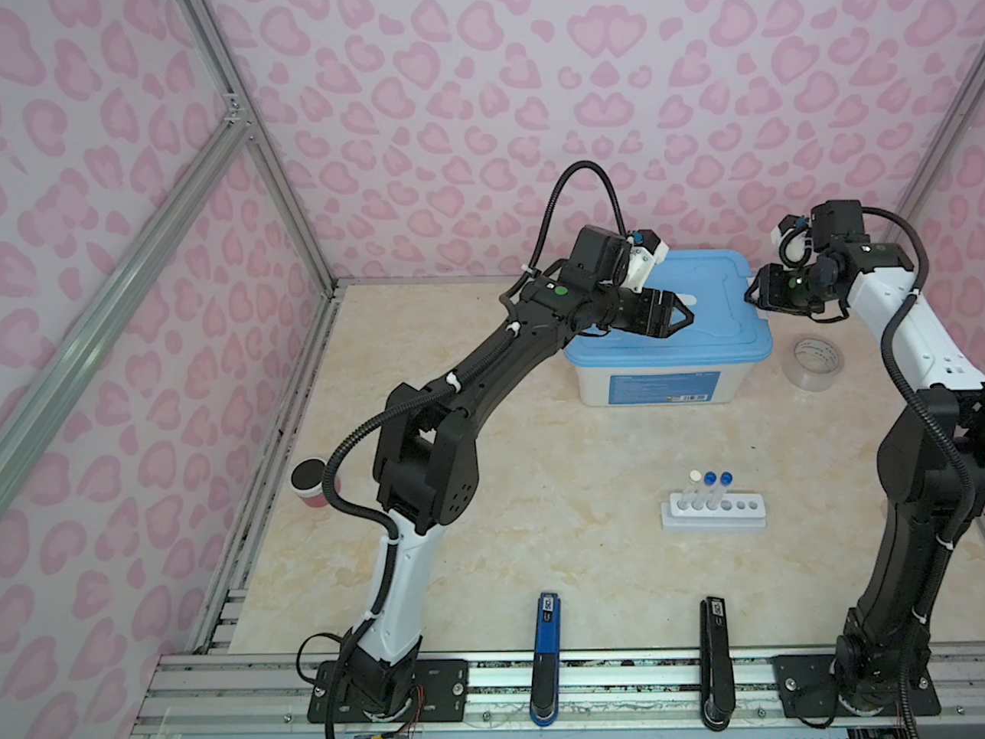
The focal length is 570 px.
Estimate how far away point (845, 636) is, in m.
0.681
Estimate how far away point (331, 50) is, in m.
0.898
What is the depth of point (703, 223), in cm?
116.2
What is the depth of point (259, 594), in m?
0.832
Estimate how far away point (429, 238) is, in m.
1.180
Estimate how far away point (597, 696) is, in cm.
74.9
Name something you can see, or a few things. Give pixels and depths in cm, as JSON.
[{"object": "cork stoppered test tube", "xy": [695, 476], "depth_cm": 76.9}, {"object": "black stapler", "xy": [717, 686], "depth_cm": 69.8}, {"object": "blue stapler", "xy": [545, 682], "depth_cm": 70.9}, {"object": "clear tape roll", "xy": [813, 364], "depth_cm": 108.1}, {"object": "white test tube rack", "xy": [736, 511], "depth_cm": 85.8}, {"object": "white plastic storage bin", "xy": [701, 384], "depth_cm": 95.6}]
